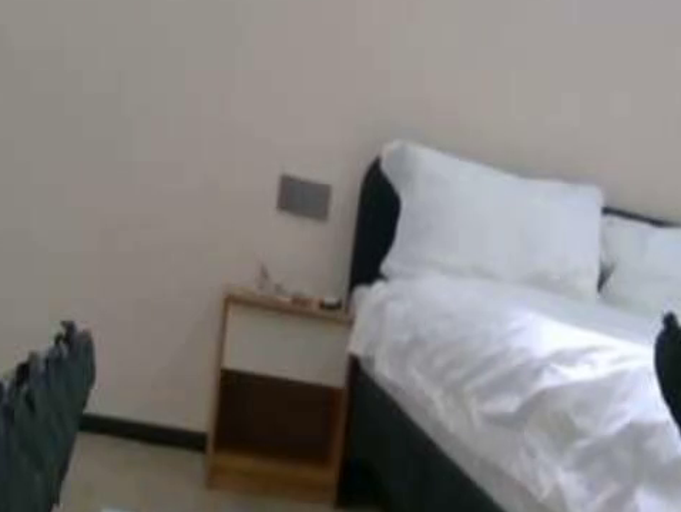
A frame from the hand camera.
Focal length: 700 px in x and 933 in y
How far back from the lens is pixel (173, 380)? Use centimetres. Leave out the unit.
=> 224.1
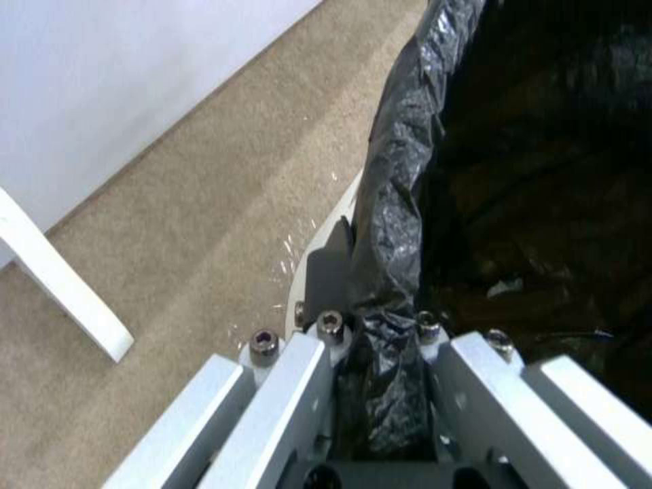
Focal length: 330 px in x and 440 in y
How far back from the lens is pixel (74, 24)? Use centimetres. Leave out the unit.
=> 27.3
